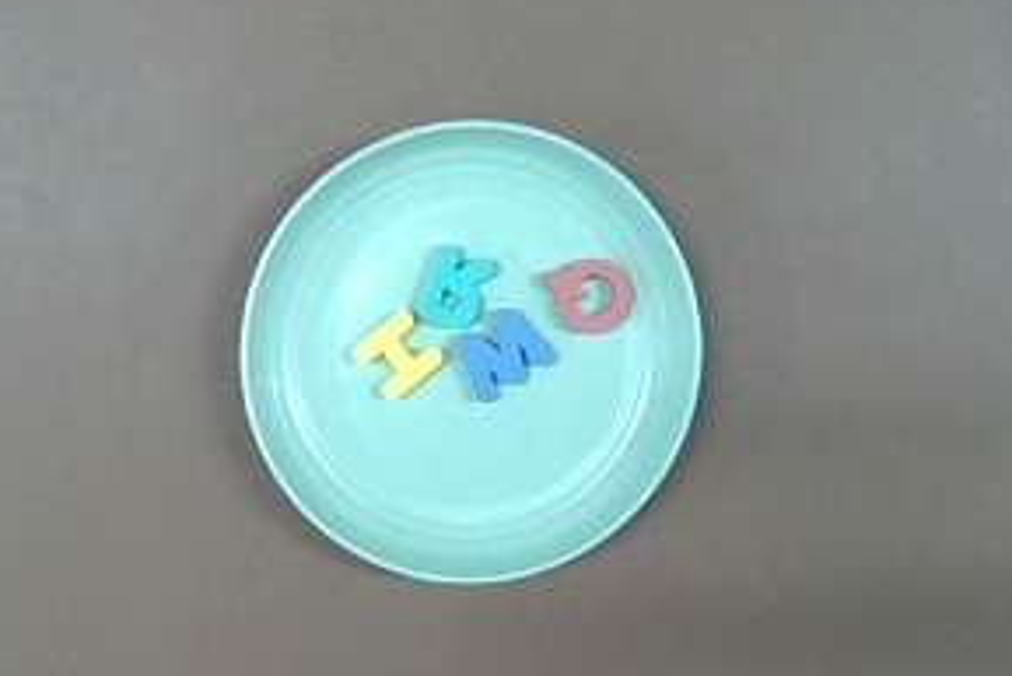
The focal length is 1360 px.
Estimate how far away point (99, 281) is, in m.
0.61
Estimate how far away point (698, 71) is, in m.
0.59
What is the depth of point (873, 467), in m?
0.62
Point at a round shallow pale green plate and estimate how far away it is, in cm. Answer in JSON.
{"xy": [491, 457], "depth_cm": 61.4}
